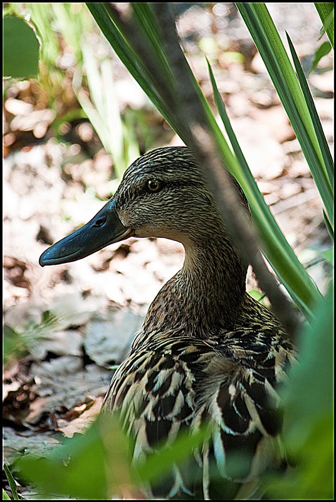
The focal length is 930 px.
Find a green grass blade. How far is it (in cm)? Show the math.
Position in the image: (268, 223)
Endpoints: (208, 63), (308, 315)
Span in pixels = sqrt((308 - 208)^2 + (315 - 63)^2) = 271 px
Physical span ≈ 16.2 cm
Distance from the camera = focal length * physical span / span in pixels = 930 * 16.2 / 271 = 55.6 cm
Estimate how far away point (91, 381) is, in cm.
81.8
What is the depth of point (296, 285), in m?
0.545
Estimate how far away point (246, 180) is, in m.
0.584
